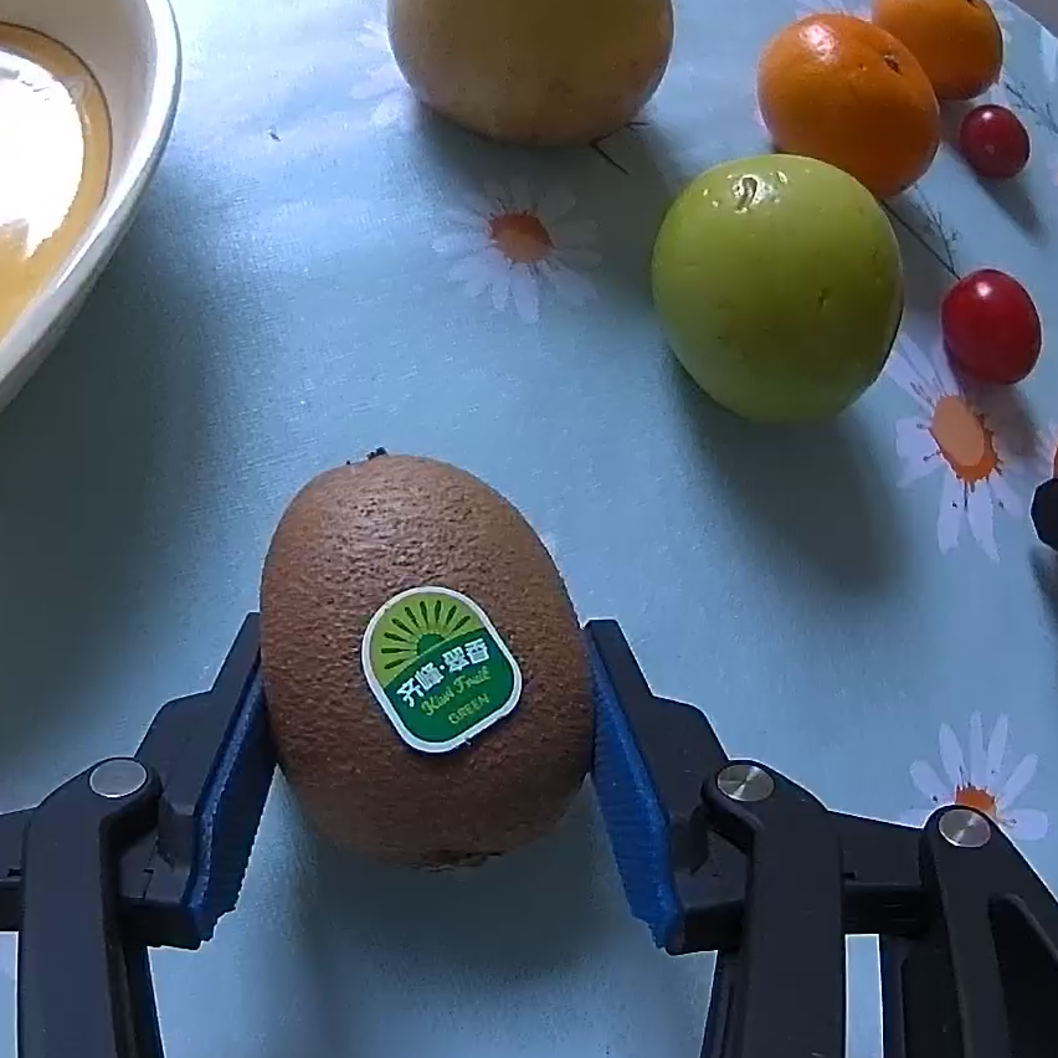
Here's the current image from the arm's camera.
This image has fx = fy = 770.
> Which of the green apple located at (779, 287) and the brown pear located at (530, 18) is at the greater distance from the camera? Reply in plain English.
The brown pear, it's more distant.
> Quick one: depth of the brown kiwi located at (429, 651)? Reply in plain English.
Around 9.2 centimetres.
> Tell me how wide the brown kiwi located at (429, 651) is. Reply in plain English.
It measures about 4.3 centimetres.
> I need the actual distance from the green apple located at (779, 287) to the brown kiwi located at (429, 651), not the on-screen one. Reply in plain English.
Just about 8.8 centimetres.
